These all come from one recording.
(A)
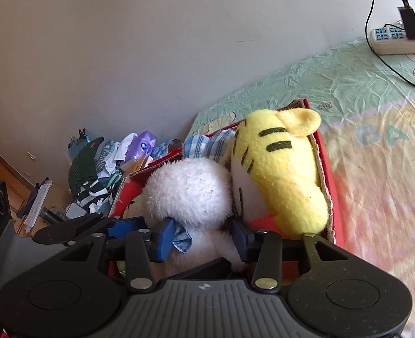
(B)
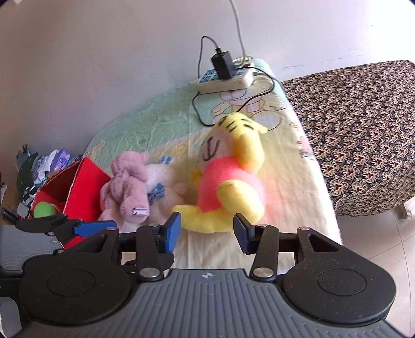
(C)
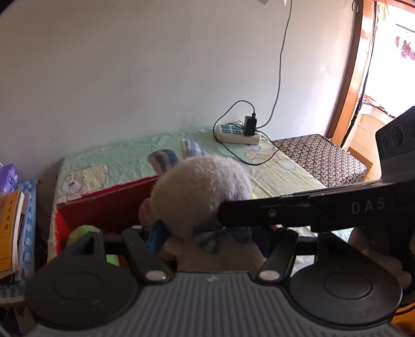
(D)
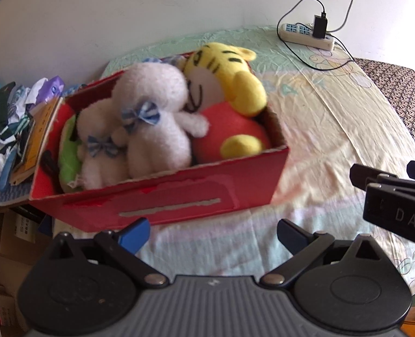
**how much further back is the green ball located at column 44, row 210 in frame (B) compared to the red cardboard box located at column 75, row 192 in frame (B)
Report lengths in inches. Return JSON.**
{"answer_in": 3.1}

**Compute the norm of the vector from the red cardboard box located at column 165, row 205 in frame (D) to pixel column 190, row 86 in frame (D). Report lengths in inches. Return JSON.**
{"answer_in": 5.3}

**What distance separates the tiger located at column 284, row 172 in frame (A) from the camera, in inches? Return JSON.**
{"answer_in": 4.6}

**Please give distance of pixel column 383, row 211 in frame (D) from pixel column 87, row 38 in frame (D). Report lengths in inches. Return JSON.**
{"answer_in": 31.5}

